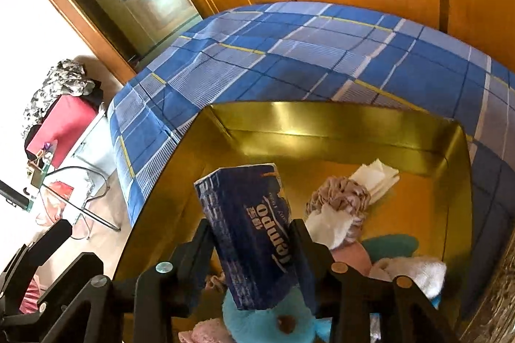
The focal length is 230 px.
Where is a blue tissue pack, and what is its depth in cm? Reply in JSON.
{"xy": [247, 210], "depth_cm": 10.3}
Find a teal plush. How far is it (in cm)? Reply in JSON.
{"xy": [255, 331], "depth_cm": 11.7}
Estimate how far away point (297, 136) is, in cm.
24.6
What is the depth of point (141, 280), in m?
0.066
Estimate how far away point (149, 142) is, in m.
0.363
